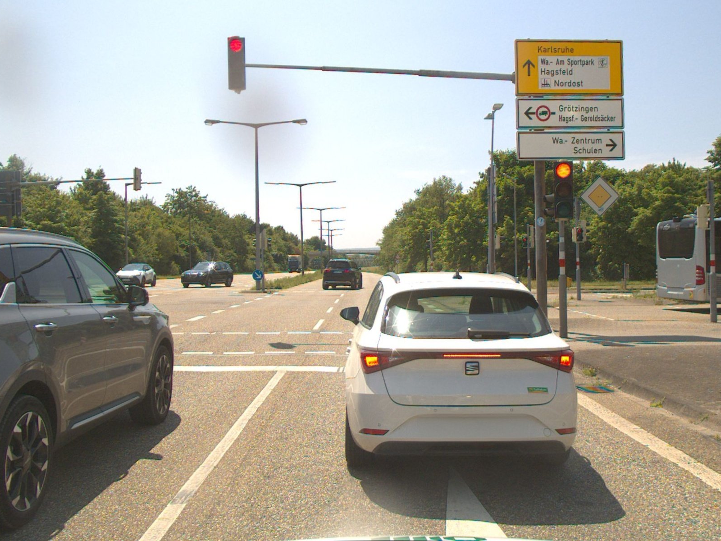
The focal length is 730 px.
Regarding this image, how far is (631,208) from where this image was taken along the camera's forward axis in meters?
55.1

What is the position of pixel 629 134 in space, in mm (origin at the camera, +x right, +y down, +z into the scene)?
(6269, -3015, 16704)

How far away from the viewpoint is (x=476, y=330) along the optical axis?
4.83m

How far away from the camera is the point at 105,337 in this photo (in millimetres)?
5428

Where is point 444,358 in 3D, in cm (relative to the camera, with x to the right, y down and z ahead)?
(56, 55, 477)

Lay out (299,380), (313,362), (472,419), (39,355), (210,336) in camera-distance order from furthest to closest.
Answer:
(210,336) > (313,362) > (299,380) > (472,419) > (39,355)

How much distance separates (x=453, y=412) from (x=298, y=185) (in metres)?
66.4

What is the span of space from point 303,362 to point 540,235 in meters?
39.3

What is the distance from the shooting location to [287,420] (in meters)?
7.24

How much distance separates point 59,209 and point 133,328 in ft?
205

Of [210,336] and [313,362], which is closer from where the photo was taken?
[313,362]

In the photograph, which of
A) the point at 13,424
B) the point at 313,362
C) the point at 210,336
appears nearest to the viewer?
the point at 13,424

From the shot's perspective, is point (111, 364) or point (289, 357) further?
point (289, 357)

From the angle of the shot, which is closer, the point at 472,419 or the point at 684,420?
the point at 472,419

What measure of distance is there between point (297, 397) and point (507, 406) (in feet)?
13.7

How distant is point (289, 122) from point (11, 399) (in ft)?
124

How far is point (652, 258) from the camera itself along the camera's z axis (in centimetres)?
2374

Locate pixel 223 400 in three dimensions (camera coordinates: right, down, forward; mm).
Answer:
(-1537, 1395, 8256)

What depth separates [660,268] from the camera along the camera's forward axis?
2320cm

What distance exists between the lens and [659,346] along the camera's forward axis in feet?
39.9

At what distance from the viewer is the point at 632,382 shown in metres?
8.84

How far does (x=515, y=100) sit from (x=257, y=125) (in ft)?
85.1

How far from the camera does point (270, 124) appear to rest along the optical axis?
40599 millimetres
